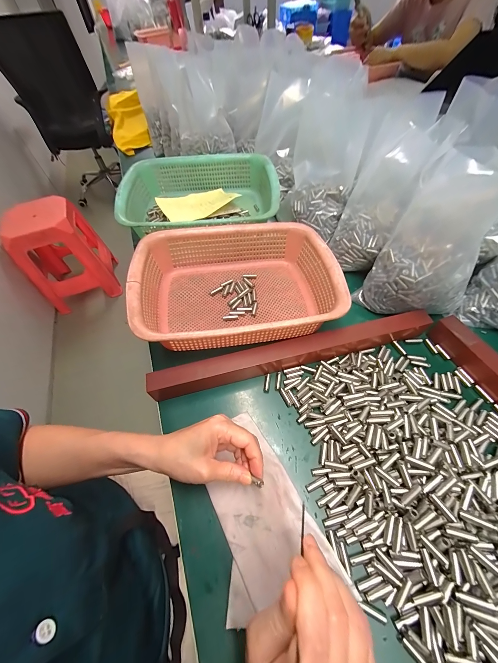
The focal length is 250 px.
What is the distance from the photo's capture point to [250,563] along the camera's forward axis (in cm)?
24.1

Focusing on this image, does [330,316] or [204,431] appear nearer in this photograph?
[204,431]

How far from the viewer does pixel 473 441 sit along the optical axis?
293 mm

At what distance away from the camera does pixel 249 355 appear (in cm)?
33.2

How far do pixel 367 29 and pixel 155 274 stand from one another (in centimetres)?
121.3

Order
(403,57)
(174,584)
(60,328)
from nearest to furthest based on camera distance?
(174,584)
(403,57)
(60,328)

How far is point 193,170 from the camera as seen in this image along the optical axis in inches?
21.64

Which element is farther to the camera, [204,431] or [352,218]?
[352,218]

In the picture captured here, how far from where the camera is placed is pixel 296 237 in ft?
1.462

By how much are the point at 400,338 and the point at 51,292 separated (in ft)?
5.067

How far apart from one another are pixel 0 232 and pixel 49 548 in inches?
54.18

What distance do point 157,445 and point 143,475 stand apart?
219 mm

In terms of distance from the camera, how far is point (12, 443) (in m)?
0.257

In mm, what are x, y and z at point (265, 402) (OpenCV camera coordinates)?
(22, 95, 335)

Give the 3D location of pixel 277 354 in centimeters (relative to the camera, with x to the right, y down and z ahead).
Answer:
(3.7, 3.1, 33.1)

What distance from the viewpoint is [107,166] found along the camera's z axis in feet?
6.313

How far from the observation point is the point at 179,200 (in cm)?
53.9

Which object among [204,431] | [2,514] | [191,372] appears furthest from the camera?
[191,372]

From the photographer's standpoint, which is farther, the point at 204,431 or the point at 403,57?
the point at 403,57

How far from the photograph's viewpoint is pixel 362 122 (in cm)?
38.3

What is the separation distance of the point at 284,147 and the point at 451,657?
704 mm

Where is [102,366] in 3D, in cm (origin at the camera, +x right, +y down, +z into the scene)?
(-85.9, 20.5, 147.2)

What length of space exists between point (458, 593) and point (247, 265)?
18.46 inches
